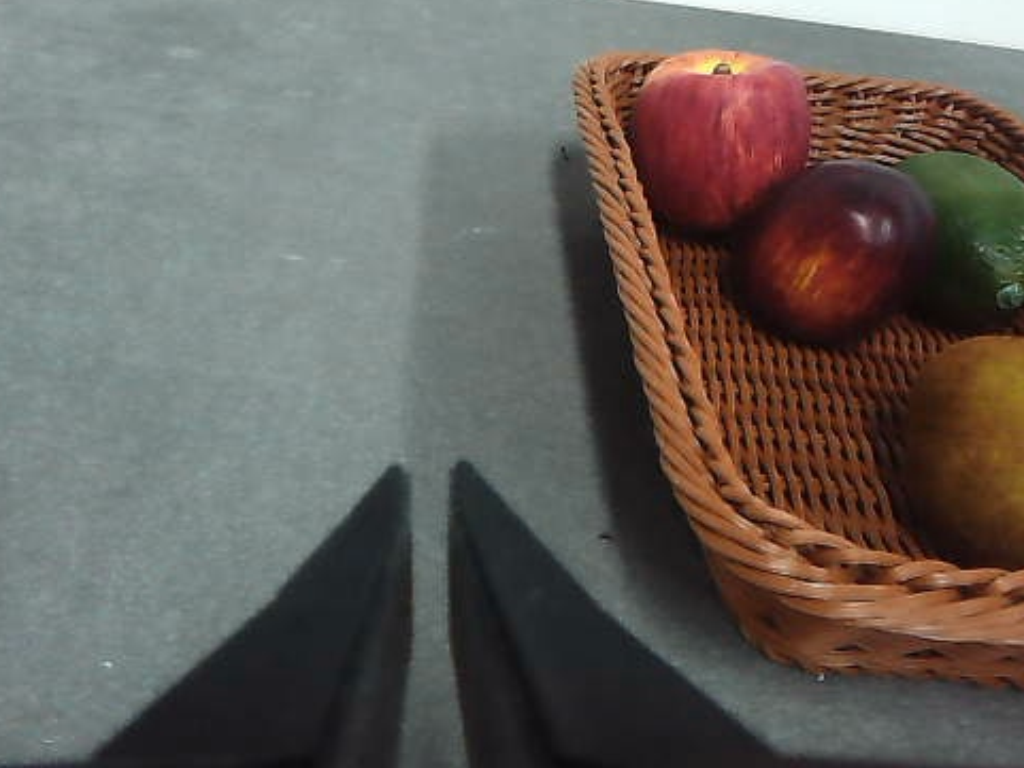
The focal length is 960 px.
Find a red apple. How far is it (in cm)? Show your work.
Location: (720, 137)
Edge pixels: (721, 52), (721, 230)
Size in pixels = 230 − 52 = 178 px
Physical size ≈ 7.1 cm
Distance from the camera = focal length × physical size / size in pixels = 960 × 7.1 / 178 = 38.3 cm
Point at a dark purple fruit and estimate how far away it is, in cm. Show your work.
Location: (837, 247)
Edge pixels: (766, 317), (913, 179)
Size in pixels = √((913 − 766)² + (317 − 179)²) = 202 px
Physical size ≈ 6.7 cm
Distance from the camera = focal length × physical size / size in pixels = 960 × 6.7 / 202 = 31.8 cm
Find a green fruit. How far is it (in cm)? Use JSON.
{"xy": [986, 230], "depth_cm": 33.7}
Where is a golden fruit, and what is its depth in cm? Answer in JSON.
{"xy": [1005, 452], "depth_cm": 24.6}
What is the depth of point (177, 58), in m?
0.520
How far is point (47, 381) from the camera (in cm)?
29.7
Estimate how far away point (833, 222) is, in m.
0.319
